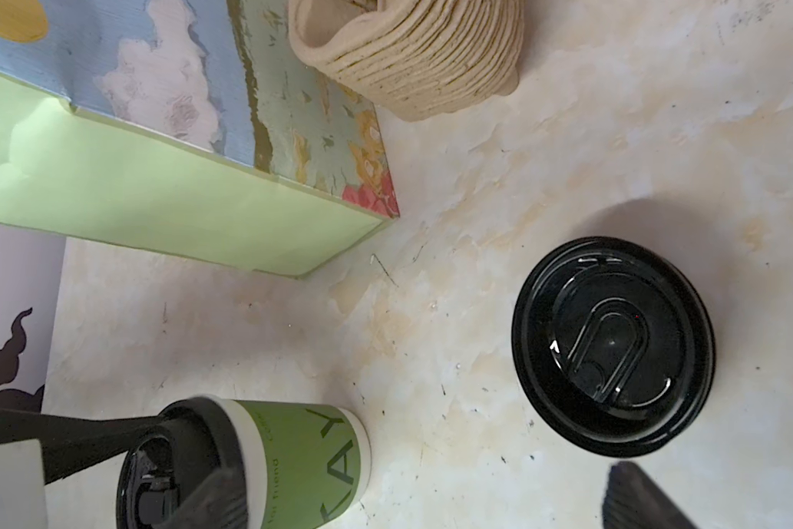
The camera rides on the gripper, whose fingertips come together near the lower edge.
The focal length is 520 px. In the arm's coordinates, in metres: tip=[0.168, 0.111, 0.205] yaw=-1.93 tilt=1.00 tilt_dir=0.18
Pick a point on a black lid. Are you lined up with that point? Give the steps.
Black lid: at (613, 331)
Spot straight below the gripper: (657, 435)
Offset right in the picture ~ -0.017 m
Offset up in the picture ~ 0.043 m
Picture right, in the arm's axes = (cos(yaw), sin(yaw)) = (cos(-1.93), sin(-1.93)) = (-0.352, -0.936)
Picture up, in the arm's axes = (-sin(yaw), cos(yaw)) = (0.936, -0.352)
Move = offset right * picture right + offset up * picture up = -0.017 * (-0.352, -0.936) + 0.043 * (0.936, -0.352) = (0.046, 0.001) m
Target = tip + move = (0.168, 0.111) + (0.046, 0.001) = (0.214, 0.112) m
Length of the move = sqrt(0.046**2 + 0.001**2) = 0.046 m
Lined up (within 0.02 m)? 0.046 >= 0.02, so no
